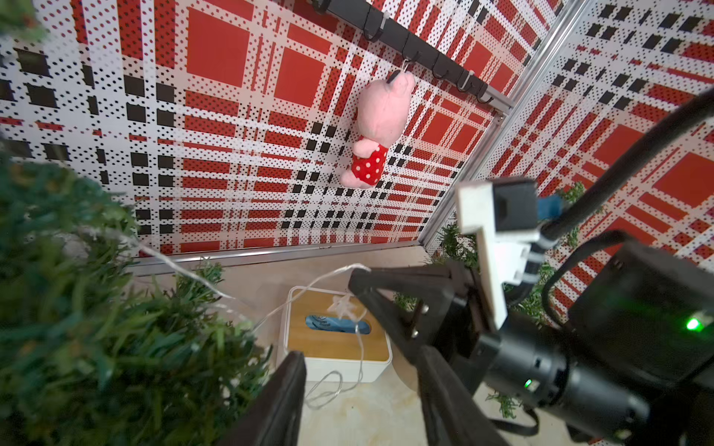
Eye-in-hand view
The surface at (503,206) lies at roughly 153 mm from the camera.
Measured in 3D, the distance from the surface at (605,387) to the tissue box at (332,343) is 320 mm.
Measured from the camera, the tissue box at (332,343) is 394 mm away.
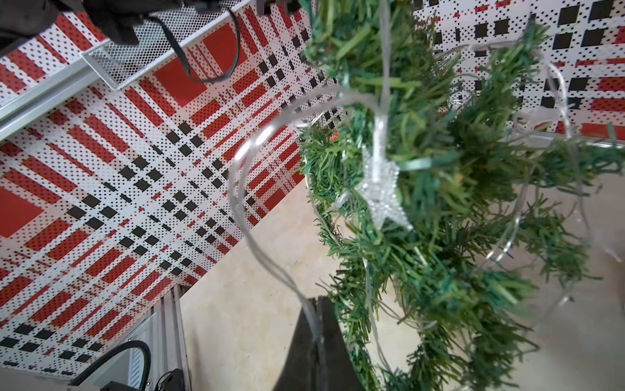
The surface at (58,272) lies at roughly 438 mm from the camera.
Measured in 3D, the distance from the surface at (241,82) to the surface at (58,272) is 526 mm.
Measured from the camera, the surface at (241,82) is 516 mm away.
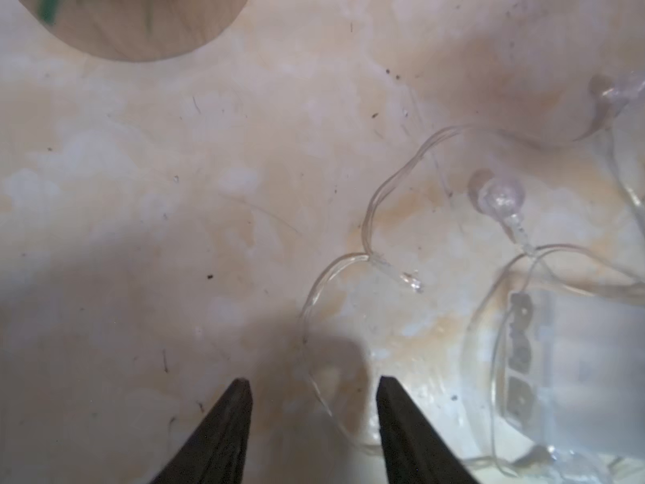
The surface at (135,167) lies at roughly 107 mm from the camera.
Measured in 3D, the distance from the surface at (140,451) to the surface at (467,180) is 164 mm.
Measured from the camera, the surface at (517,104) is 136 mm away.
